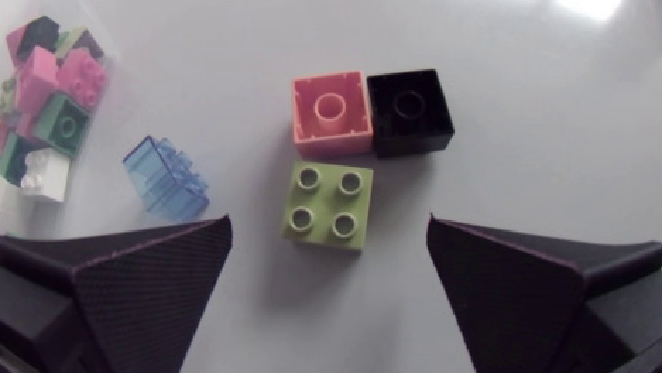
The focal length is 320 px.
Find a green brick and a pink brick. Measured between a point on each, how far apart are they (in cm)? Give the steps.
Green brick: pixel (321, 199), depth ≈ 12.0 cm
Pink brick: pixel (331, 108), depth ≈ 13.7 cm
Difference across the image ≈ 3.7 cm
Depth difference = 13.7 − 12.0 = 1.7 cm
Straight-line distance = √(difference across the image² + depth difference²) = √(3.7² + 1.7²) = 4.1 cm
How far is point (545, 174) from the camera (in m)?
0.130
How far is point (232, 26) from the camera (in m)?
0.190
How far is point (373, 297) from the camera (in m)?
0.121
